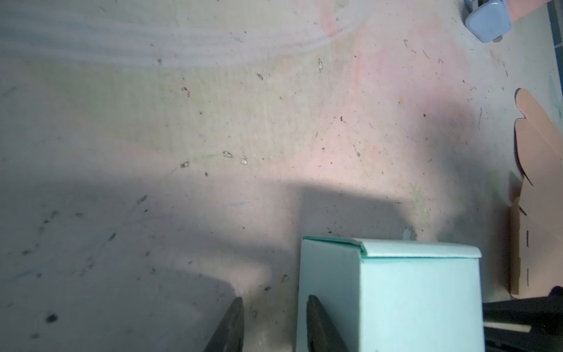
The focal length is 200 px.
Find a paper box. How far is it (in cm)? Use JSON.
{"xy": [397, 292], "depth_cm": 8.4}
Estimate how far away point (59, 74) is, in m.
0.078
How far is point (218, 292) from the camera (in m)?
0.095
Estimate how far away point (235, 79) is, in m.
0.108
